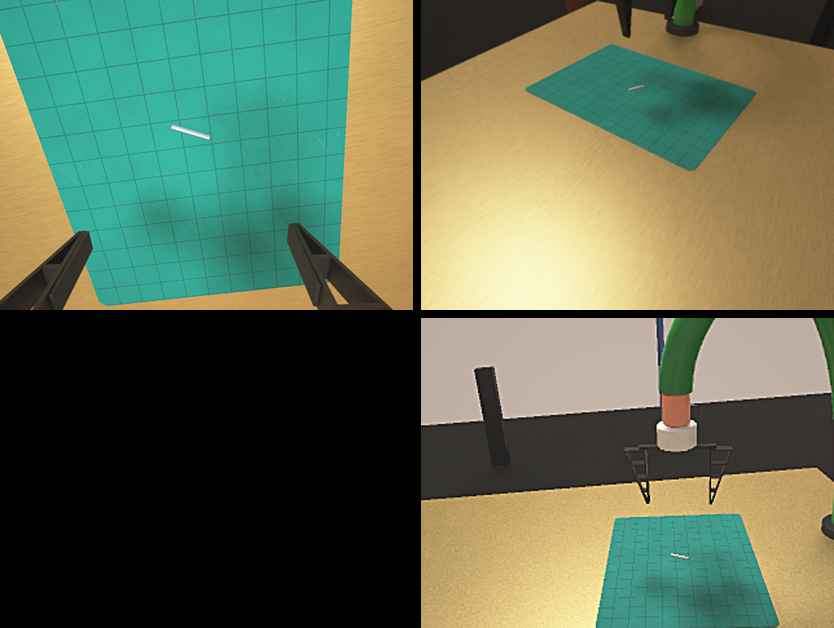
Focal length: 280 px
What is the distance between the camera and the surface at (x=382, y=219)? 29.7 cm
Work out how far the surface at (x=7, y=249) is from the camera's viewpoint. 30.6 cm
Along the viewing direction, how far away is the surface at (x=363, y=10)? 22.4 cm
Checking: how far is the surface at (x=363, y=10) from the surface at (x=80, y=141)? 26.4 cm
